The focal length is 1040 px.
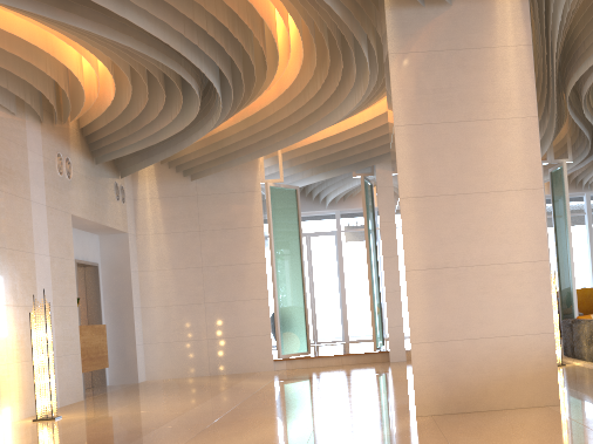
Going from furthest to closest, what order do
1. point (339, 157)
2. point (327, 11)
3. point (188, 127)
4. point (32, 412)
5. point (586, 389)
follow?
1. point (339, 157)
2. point (188, 127)
3. point (32, 412)
4. point (586, 389)
5. point (327, 11)

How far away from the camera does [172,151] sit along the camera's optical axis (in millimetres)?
15987

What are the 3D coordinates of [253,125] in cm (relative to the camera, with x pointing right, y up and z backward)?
(-63, 145, -1605)

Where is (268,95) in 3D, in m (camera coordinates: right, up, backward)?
(-0.37, 1.75, -14.72)

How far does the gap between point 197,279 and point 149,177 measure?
202 centimetres

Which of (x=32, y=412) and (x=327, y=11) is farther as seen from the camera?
(x=32, y=412)

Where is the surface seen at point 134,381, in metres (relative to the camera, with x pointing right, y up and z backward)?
(-2.78, -2.76, -18.22)

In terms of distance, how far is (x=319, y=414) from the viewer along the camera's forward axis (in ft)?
31.9

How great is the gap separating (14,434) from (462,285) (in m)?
4.68

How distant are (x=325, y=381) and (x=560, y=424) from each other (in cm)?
739

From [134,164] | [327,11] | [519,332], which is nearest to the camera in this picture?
[519,332]

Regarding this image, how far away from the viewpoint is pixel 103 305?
1838cm

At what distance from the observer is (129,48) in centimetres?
1027

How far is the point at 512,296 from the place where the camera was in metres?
8.76

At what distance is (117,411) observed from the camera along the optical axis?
1210 centimetres

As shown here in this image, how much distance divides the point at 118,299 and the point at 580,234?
41.7 ft

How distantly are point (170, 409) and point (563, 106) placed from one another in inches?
360

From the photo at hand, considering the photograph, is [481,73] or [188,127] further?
[188,127]

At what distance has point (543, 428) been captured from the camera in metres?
7.22

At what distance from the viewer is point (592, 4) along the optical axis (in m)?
10.7

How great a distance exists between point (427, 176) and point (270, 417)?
2777mm

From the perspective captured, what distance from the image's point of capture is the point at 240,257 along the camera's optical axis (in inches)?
744
